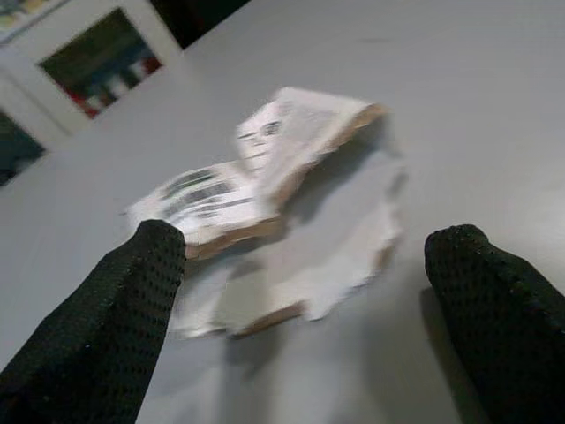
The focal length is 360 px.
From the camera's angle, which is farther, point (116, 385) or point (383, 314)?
point (383, 314)

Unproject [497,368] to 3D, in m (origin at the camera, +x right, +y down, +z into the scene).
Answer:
(0.042, 0.032, 0.070)

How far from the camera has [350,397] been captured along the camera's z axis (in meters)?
0.089

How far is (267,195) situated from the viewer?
145mm

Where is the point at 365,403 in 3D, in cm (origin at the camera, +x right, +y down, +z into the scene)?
(2.0, 4.8, 8.7)

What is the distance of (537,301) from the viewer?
0.062 m

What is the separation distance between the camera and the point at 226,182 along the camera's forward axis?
15.7 cm

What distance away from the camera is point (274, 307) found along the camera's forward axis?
12.0 centimetres

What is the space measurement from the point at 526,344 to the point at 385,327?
0.040 meters

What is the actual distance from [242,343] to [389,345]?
4.7 cm

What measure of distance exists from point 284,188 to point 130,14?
89.2cm

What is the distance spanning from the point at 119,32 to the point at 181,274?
0.933m

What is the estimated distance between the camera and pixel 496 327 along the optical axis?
0.232 feet

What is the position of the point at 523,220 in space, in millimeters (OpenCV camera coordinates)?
(69, 4, 103)

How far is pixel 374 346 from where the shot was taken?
96mm

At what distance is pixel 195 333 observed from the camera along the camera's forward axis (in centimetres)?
12.6

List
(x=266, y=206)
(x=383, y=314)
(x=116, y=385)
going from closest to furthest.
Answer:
1. (x=116, y=385)
2. (x=383, y=314)
3. (x=266, y=206)

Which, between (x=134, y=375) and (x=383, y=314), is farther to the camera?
(x=383, y=314)

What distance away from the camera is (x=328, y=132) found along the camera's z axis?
0.497 ft

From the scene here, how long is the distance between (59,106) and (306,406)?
3.144ft

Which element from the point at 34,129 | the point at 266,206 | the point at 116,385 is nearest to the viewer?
the point at 116,385

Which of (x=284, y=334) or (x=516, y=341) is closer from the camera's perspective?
(x=516, y=341)
